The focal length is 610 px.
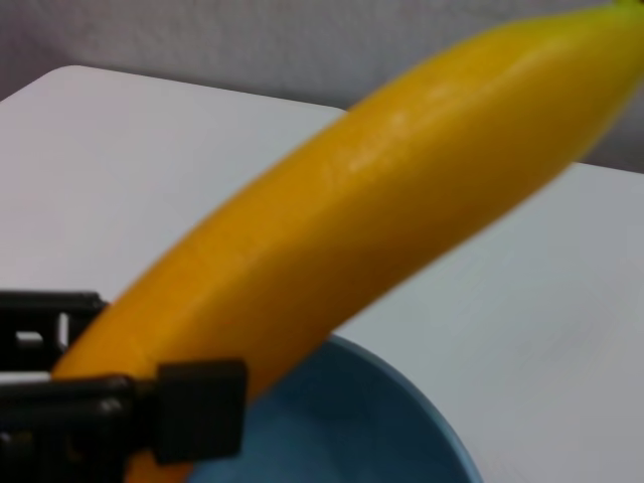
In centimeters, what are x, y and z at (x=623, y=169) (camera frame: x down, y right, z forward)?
(-6.2, 24.8, 51.8)

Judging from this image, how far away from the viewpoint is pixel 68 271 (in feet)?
1.494

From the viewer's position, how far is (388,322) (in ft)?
1.282

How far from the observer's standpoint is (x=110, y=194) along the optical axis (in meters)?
0.528

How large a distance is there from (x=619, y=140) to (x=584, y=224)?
109 millimetres

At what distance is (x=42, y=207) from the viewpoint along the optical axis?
0.524 m

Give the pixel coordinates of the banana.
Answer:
(382, 202)

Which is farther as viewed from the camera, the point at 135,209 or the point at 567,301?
the point at 135,209

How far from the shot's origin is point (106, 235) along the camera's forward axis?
483 millimetres

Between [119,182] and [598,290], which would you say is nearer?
[598,290]

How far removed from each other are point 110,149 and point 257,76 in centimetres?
16.2

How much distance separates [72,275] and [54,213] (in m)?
0.089

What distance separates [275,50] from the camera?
592 millimetres

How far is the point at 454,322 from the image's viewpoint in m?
0.385

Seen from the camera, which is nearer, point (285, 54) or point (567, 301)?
point (567, 301)

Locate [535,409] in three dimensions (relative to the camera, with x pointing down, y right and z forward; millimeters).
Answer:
(90, 112, 333)

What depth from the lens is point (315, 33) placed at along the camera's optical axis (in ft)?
1.825

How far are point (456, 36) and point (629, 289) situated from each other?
24.1 centimetres
